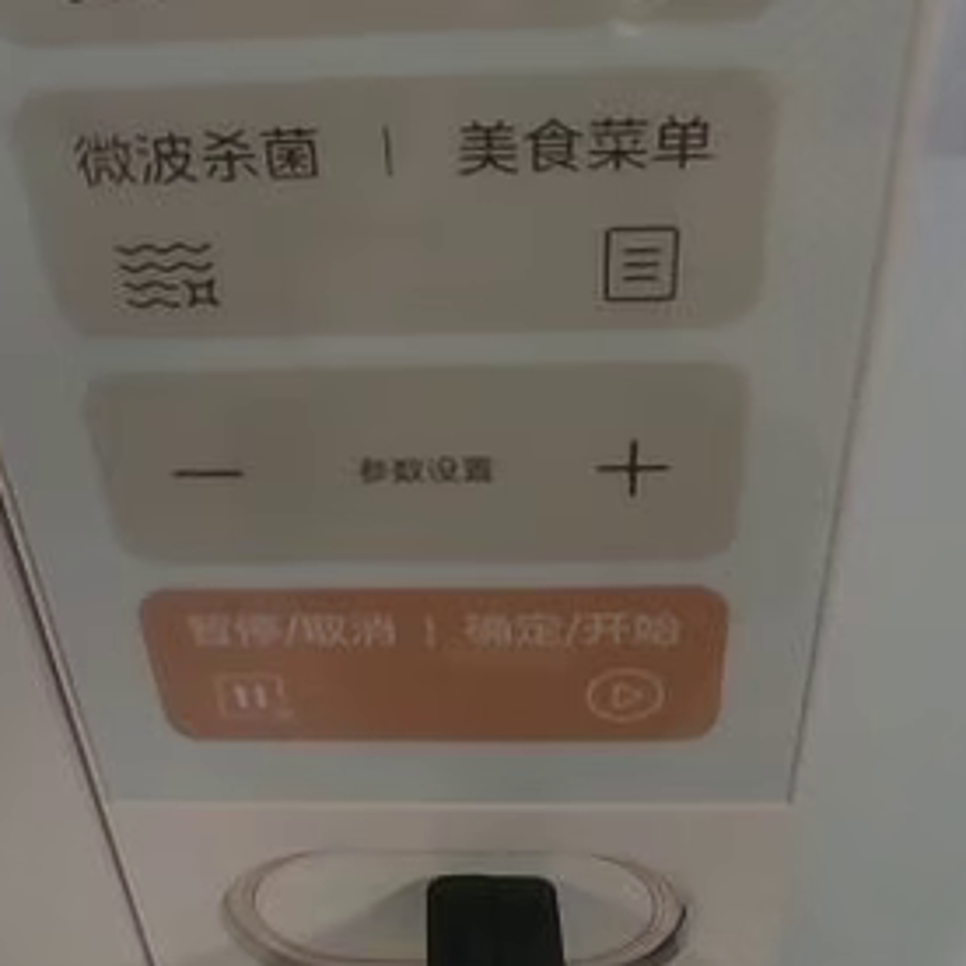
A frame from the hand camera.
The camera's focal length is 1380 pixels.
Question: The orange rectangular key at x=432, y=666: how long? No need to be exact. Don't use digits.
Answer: Six centimetres.

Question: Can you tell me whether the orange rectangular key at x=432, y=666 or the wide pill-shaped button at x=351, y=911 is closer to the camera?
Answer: The orange rectangular key.

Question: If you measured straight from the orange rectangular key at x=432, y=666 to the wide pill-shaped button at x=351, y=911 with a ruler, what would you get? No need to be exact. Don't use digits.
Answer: Five centimetres.

